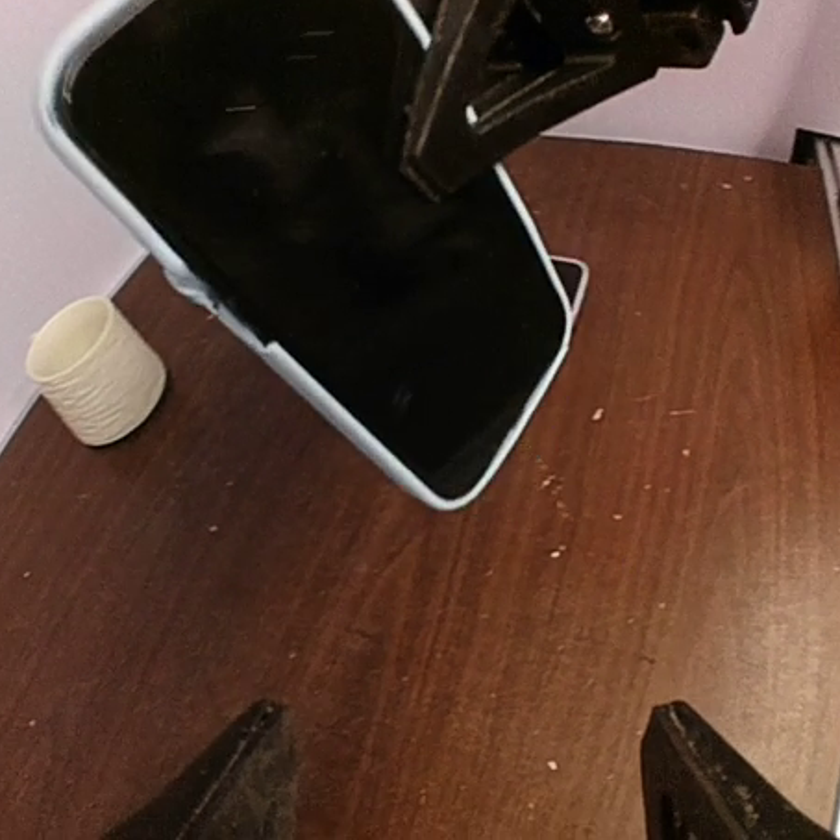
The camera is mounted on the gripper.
In the end effector frame, what up/down move lines me up with the phone at pixel (228, 95)?
A) down by 9.9 cm
B) up by 9.9 cm
B
The phone at pixel (228, 95) sideways from the fingers: how far?
A) right by 4.3 cm
B) left by 4.3 cm
B
How much farther forward along the gripper's axis is the phone at pixel (228, 95) than the fingertips?
A) 4.6 cm
B) 9.2 cm
C) 18.2 cm
D) 2.3 cm
A
